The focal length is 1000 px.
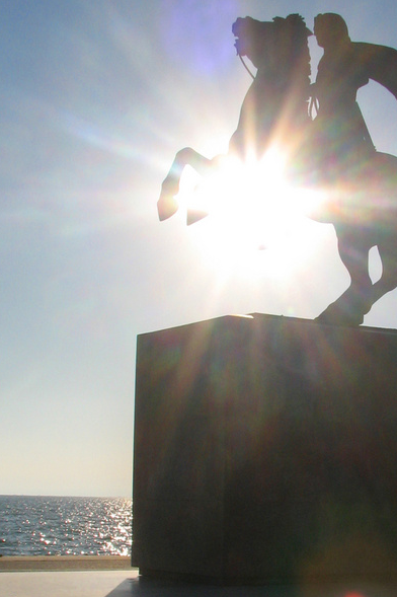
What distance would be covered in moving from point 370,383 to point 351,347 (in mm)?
556

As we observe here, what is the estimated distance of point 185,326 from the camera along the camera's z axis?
44.6ft

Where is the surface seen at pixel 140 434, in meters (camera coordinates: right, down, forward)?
(-0.83, 1.93, 14.18)

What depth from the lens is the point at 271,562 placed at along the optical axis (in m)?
12.4

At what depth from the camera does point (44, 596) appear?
436 inches

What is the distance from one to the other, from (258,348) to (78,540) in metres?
64.5

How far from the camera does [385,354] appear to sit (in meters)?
13.7

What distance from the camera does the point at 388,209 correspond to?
13662 mm

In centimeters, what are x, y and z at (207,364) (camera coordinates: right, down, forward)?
(11, 85, 1297)

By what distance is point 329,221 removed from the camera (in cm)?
1371

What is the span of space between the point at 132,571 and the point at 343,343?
527 centimetres

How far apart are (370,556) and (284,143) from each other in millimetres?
5601

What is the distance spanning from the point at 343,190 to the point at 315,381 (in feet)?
8.58

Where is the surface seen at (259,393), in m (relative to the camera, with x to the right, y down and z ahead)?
(0.78, 1.21, 12.69)

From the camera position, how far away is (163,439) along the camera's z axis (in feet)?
44.8

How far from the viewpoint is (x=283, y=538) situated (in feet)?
40.9

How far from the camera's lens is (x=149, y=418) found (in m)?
14.0

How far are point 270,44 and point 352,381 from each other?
4.61 m
